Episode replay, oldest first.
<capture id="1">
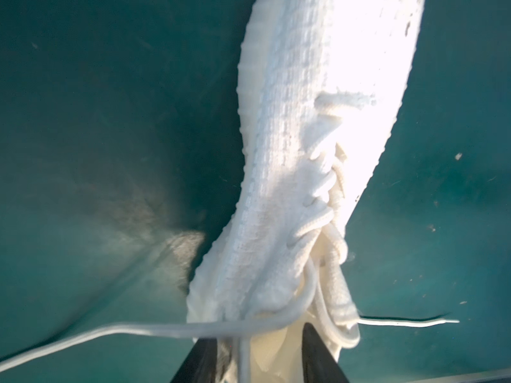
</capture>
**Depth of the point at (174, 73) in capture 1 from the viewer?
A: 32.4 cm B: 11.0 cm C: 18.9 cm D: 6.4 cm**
B

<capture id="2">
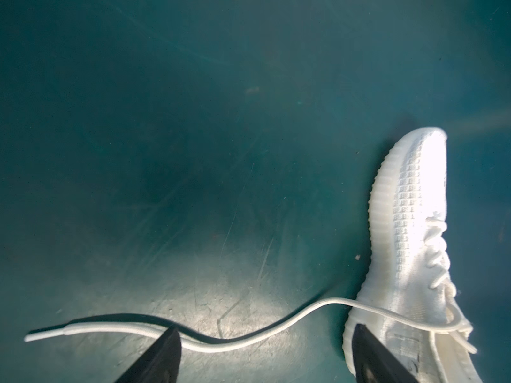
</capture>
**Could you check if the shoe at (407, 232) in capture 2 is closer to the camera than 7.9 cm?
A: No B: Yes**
A

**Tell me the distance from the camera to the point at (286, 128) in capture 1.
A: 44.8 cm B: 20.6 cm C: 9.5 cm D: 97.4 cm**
C

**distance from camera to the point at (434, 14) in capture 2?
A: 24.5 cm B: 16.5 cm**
A

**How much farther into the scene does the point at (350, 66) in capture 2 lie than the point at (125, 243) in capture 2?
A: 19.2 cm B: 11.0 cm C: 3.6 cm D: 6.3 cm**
D

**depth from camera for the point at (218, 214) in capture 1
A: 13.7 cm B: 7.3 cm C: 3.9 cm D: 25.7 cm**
A

